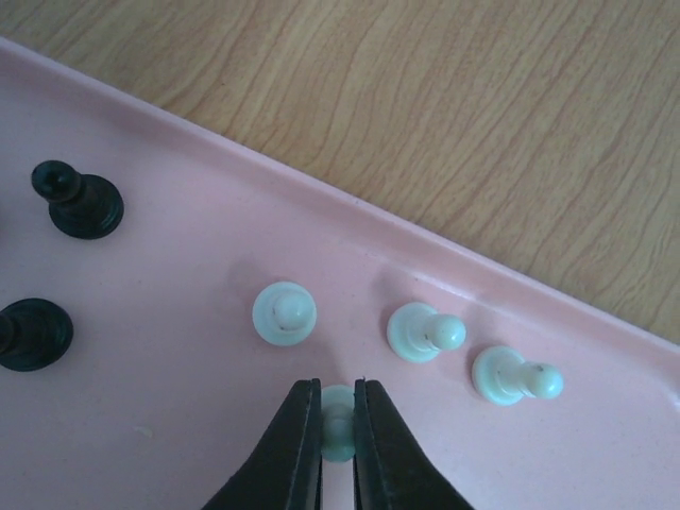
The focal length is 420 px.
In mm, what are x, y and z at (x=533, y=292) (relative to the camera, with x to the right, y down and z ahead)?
(54, 10, 114)

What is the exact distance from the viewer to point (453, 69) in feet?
0.450

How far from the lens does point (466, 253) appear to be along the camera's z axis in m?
0.110

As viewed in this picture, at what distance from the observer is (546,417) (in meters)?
0.118

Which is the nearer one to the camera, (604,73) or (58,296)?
(58,296)

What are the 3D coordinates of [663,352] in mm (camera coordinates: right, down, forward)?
(95, 28, 120)

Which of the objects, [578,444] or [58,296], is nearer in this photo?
[58,296]

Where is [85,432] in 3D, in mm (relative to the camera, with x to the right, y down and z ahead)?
(-56, 39, 92)

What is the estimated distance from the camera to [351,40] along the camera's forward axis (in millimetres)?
131

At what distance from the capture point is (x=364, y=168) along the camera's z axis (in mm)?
123

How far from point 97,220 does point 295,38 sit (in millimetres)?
79

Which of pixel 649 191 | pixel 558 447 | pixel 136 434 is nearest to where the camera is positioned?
pixel 136 434

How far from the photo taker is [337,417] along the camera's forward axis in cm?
9.4

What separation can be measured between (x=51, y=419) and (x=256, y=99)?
0.313ft

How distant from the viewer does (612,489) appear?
0.118 meters

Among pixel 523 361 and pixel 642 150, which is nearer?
pixel 523 361

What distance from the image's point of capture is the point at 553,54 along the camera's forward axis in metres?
0.148

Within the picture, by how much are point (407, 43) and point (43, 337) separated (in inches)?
5.16

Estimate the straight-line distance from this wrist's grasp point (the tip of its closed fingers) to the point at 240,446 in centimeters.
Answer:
2.6

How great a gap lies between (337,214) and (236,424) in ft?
0.190

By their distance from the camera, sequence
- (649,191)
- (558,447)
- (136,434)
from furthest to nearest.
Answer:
(649,191)
(558,447)
(136,434)

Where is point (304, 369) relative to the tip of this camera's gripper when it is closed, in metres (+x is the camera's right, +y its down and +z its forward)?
(-0.009, -0.006, 0.010)

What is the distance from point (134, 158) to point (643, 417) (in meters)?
0.164

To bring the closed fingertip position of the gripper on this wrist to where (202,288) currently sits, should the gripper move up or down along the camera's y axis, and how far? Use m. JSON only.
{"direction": "up", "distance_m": 0.027}

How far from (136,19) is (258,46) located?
3.4cm

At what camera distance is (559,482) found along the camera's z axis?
0.377 feet

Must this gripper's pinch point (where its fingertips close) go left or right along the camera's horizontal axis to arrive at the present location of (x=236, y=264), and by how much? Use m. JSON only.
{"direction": "left", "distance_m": 0.026}
